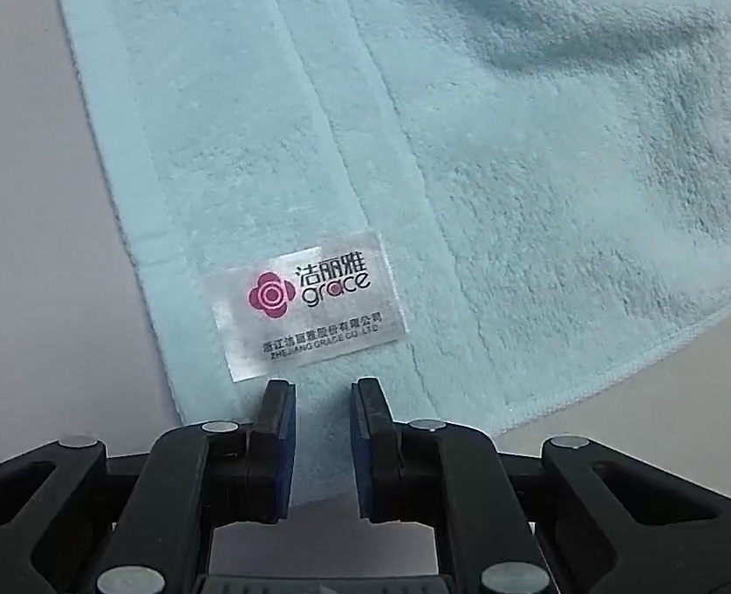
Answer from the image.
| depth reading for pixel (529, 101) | 17.6 centimetres |
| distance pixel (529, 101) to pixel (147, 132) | 10.6 centimetres |
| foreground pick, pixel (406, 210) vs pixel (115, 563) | pixel (115, 563) |
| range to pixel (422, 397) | 16.6 centimetres |
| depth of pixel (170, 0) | 16.6 centimetres |
